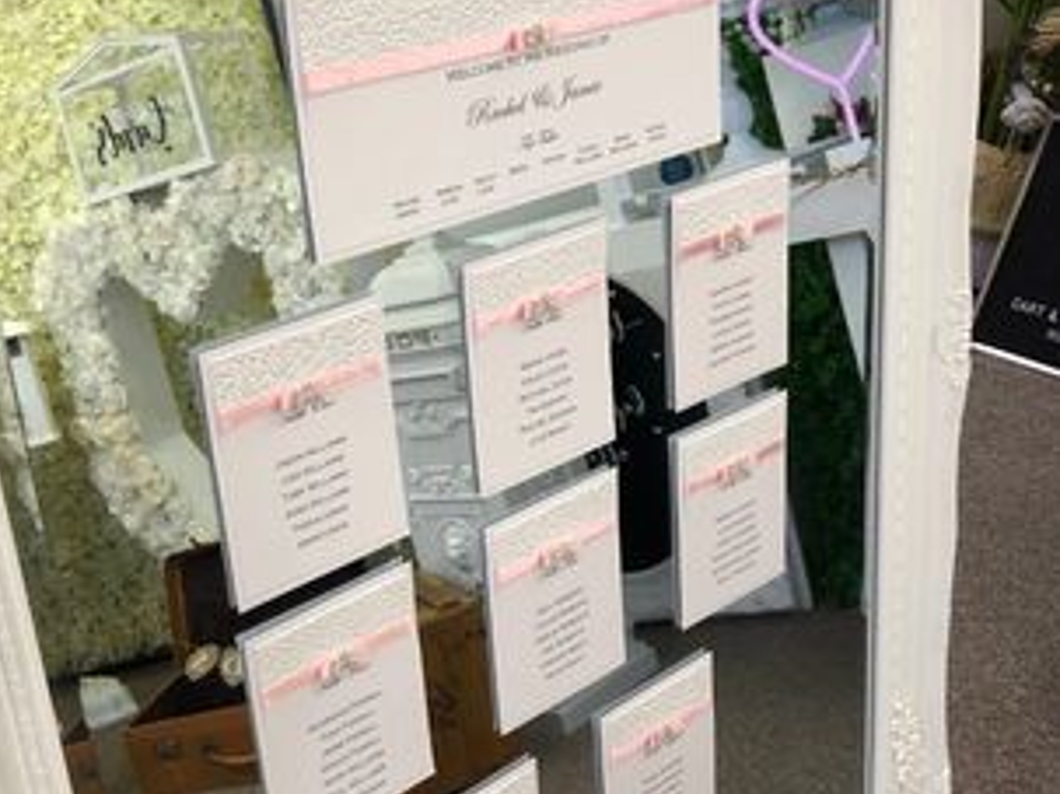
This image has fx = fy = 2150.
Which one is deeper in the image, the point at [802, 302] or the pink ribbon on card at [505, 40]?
The point at [802, 302]
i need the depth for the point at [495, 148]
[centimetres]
Approx. 121 cm
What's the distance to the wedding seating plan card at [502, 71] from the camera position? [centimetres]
Approx. 120 cm
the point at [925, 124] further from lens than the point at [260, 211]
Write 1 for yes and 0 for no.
1
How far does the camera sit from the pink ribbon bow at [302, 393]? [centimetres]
Approx. 118 cm
